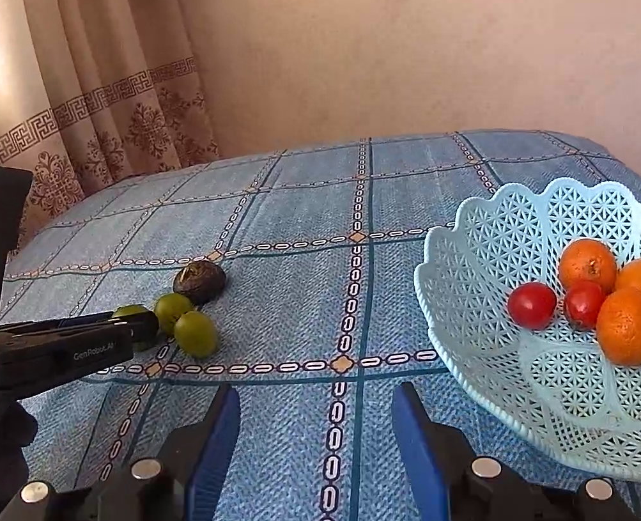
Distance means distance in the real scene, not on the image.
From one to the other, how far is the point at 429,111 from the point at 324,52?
34.9 cm

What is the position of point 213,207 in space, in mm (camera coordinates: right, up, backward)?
(-117, 59, -419)

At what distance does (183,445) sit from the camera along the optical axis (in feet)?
0.266

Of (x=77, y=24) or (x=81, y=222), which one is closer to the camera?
(x=81, y=222)

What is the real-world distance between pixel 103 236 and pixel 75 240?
0.175ft

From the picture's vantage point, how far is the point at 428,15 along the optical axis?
36.04 inches

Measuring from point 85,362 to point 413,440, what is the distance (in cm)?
14.3

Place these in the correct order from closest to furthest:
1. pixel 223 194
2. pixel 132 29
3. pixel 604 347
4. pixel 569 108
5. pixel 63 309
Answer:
pixel 604 347, pixel 63 309, pixel 223 194, pixel 132 29, pixel 569 108

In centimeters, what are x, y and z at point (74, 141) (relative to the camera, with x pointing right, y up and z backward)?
(-46.8, 23.8, -62.5)

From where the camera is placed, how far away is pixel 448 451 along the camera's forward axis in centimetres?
7.7

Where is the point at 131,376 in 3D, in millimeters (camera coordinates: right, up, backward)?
(-128, -76, -235)

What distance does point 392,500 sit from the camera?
0.475 feet

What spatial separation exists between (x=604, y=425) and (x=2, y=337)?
285mm

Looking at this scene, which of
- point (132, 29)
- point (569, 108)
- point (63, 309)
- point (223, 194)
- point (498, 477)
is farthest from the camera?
point (569, 108)

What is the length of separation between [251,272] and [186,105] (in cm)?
96.5

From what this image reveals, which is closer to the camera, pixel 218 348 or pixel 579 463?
pixel 579 463

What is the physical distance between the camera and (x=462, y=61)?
97.3 cm

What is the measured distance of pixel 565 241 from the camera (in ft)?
0.749

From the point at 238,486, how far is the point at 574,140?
20.31 inches

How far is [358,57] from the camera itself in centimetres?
102.0

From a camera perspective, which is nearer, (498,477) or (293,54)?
(498,477)

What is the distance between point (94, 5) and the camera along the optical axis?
0.621 m

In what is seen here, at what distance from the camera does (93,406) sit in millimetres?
215
